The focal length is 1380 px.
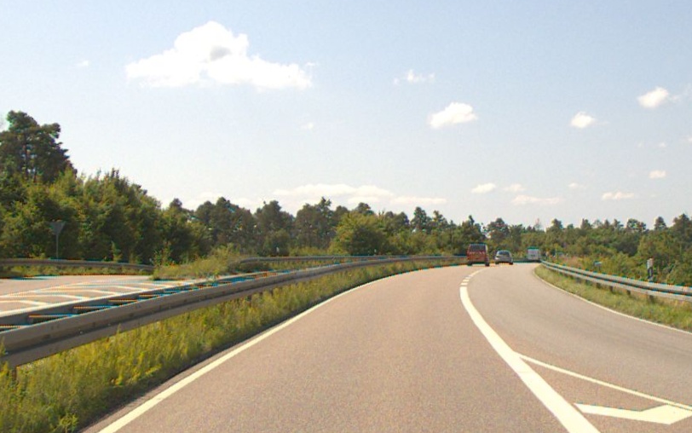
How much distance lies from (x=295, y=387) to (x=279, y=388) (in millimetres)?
164

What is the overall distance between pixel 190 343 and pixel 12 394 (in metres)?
8.64

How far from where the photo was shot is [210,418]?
39.1 feet

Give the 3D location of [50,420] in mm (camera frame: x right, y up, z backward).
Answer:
(-2372, -1567, -11174)

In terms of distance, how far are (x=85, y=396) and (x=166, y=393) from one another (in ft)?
4.92

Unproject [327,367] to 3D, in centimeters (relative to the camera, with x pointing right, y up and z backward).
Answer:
(-23, -181, -1735)

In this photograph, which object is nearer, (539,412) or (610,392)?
(539,412)

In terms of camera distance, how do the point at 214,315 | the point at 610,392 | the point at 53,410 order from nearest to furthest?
1. the point at 53,410
2. the point at 610,392
3. the point at 214,315

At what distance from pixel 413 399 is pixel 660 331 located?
13.8 m

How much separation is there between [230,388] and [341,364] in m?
3.51

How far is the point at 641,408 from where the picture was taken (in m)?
13.0

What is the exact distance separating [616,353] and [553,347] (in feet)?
3.45

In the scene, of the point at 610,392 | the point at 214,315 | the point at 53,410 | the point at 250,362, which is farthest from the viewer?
the point at 214,315

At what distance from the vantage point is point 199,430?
446 inches

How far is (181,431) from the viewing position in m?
11.1

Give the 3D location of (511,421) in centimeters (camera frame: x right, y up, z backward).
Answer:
(145, -170, -1194)

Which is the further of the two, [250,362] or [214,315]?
[214,315]

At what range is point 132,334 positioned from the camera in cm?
1680

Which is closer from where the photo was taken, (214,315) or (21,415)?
(21,415)

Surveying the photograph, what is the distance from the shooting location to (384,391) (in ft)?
47.1

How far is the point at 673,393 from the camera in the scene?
1459cm

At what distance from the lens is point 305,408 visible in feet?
42.1

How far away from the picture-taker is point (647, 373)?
17.0 meters
